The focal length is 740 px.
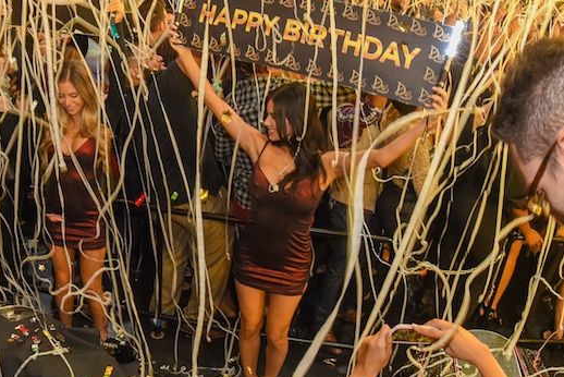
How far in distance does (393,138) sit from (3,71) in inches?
65.6

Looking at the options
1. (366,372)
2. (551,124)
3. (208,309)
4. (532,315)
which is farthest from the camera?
(532,315)

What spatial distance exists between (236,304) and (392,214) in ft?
3.24

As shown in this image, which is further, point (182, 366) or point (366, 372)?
point (182, 366)

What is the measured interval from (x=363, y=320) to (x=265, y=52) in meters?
1.80

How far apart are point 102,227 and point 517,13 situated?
2307mm

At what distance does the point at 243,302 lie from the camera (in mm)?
3136

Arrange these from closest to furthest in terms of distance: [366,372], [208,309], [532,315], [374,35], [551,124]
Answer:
[551,124] → [366,372] → [374,35] → [208,309] → [532,315]

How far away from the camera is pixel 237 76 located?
3.79m

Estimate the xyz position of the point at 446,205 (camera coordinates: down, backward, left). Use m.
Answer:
(0.08, -4.32, -0.88)

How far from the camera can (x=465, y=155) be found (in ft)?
12.2

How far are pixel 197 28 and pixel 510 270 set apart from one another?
2165 mm

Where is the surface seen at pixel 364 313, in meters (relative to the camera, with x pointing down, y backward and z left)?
(0.63, -3.97, -0.40)

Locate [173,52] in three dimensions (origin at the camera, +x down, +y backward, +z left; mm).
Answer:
(-672, -3582, 537)

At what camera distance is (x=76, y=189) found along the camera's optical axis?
10.6ft

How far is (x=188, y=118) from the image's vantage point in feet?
11.7

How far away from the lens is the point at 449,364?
276 cm

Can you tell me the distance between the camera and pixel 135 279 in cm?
410

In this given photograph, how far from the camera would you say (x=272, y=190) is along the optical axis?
9.60 feet

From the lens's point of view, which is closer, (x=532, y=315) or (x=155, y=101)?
(x=155, y=101)

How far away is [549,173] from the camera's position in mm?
1323

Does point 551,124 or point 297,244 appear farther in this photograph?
point 297,244

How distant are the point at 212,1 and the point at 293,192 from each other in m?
0.83
